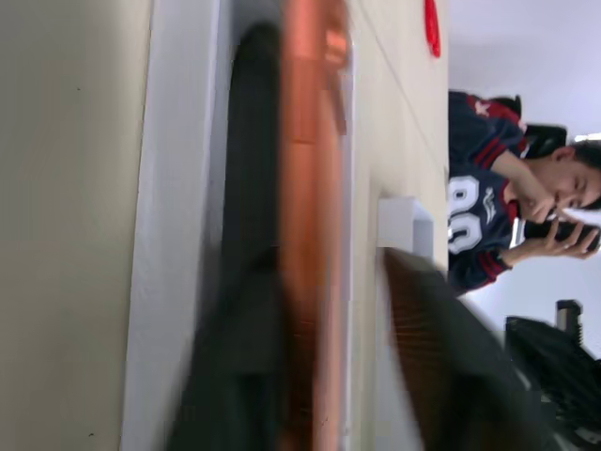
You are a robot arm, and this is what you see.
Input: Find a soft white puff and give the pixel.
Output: can't see any soft white puff
